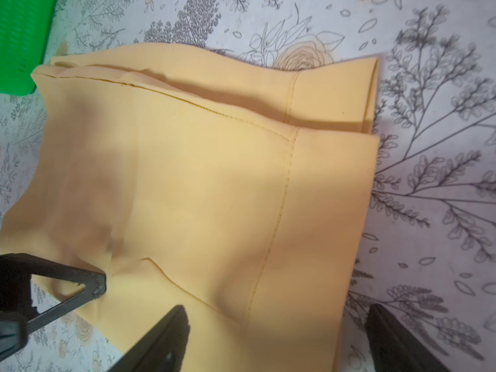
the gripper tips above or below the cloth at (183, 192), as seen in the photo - Below.
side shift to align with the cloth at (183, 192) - Left by 6.0 cm.
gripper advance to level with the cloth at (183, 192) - 6.3 cm.
